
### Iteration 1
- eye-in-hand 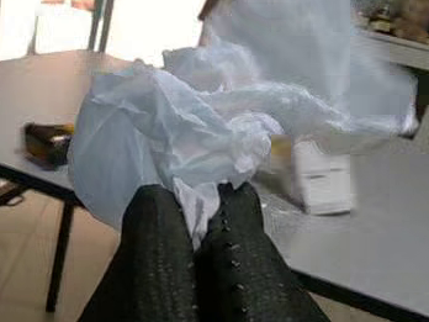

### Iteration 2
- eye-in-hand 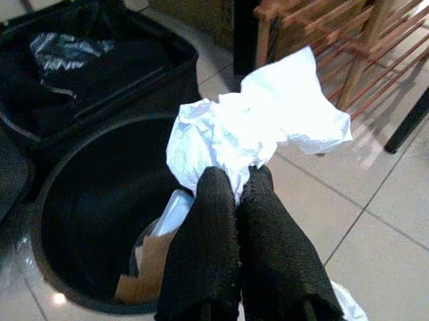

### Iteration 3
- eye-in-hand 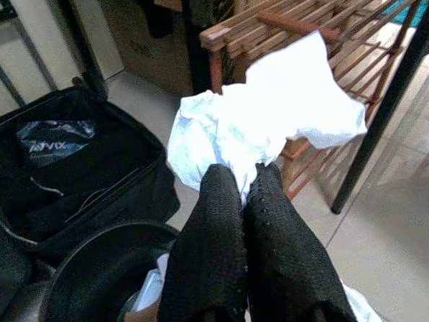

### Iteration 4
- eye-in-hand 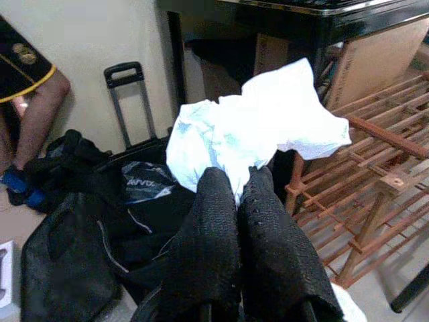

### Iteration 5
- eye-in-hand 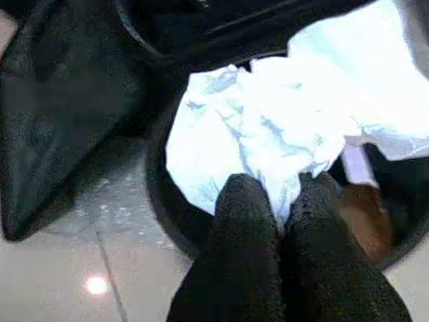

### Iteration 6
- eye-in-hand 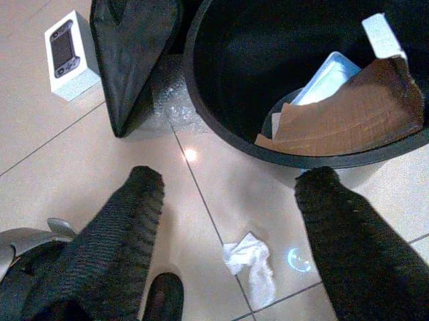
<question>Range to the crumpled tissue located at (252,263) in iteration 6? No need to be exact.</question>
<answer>From the lens, the crumpled tissue located at (252,263) in iteration 6 is about 0.46m away.</answer>
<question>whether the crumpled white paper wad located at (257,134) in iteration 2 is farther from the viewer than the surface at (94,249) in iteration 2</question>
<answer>No.</answer>
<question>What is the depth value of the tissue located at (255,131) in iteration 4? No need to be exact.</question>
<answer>The tissue located at (255,131) in iteration 4 lies at roughly 0.10m from the camera.</answer>
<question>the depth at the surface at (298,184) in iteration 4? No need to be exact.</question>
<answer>The range from the camera to the surface at (298,184) in iteration 4 is 0.68m.</answer>
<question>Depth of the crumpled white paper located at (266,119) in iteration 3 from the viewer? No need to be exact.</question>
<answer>The z-distance from the camera to the crumpled white paper located at (266,119) in iteration 3 is 0.10m.</answer>
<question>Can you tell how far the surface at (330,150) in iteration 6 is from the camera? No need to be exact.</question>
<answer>The distance from the camera to the surface at (330,150) in iteration 6 comes out to 0.31m.</answer>
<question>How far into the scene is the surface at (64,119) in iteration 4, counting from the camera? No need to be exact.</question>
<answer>Seen from the camera, the surface at (64,119) in iteration 4 lies at a depth of 1.00m.</answer>
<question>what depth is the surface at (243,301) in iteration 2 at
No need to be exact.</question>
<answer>The surface at (243,301) in iteration 2 has a depth from the camera of 0.06m.</answer>
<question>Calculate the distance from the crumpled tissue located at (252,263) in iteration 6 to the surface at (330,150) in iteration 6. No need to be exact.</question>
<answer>distance from the crumpled tissue located at (252,263) in iteration 6 to the surface at (330,150) in iteration 6 is roughly 0.26m</answer>
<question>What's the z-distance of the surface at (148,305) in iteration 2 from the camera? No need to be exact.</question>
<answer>The camera depth at the surface at (148,305) in iteration 2 is 0.24m.</answer>
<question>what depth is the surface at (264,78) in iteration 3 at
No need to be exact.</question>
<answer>The estimated depth of the surface at (264,78) in iteration 3 from the camera is 0.11m.</answer>
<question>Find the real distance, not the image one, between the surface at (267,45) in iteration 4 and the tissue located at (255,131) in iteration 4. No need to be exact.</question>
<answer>The Euclidean distance from the surface at (267,45) in iteration 4 to the tissue located at (255,131) in iteration 4 measures 0.69m.</answer>
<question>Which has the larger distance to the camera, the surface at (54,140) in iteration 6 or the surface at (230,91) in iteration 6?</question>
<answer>In terms of distance to the camera, between the surface at (54,140) in iteration 6 and the surface at (230,91) in iteration 6 the larger belongs to the surface at (54,140) in iteration 6.</answer>
